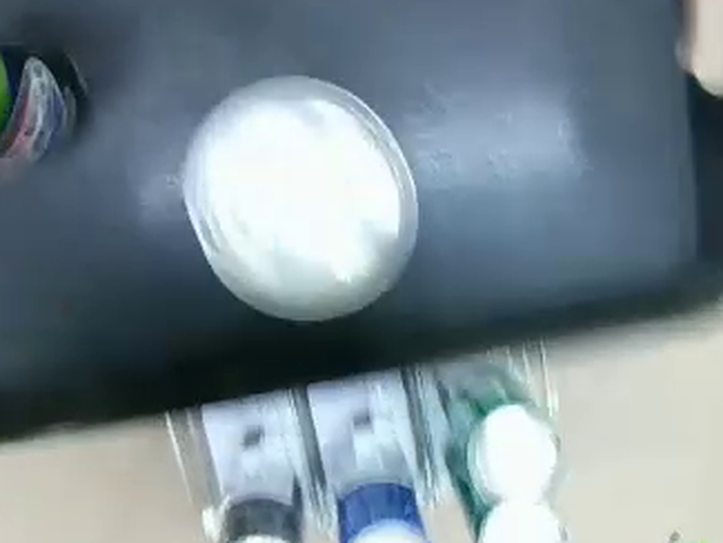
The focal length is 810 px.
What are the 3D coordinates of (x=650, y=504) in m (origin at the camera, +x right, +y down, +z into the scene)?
(0.221, 0.175, 0.571)

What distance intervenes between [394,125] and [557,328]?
11.1cm

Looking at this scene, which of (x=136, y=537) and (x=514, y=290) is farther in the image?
(x=136, y=537)

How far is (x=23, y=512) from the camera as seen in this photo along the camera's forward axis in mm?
539

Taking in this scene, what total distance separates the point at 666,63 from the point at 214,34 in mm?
190

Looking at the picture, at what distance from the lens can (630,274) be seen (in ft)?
1.139

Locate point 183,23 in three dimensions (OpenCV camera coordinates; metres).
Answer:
(-0.073, -0.102, 0.316)

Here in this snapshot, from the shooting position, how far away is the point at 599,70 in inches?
12.75

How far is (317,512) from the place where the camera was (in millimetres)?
547

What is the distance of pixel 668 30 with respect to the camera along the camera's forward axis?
12.57 inches

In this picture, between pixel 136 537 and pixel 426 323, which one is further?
pixel 136 537

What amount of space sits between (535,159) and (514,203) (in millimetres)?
21

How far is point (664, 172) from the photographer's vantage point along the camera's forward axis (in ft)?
1.101

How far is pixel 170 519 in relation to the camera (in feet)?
1.795

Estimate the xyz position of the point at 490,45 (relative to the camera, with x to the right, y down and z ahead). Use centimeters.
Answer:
(5.3, -9.4, 32.1)

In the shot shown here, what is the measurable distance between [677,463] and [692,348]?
0.301 feet

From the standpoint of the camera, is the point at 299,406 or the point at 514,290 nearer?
the point at 514,290

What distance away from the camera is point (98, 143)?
1.068ft

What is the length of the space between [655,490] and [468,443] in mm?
249

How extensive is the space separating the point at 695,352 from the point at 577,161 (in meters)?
0.284

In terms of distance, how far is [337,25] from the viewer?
1.043 feet
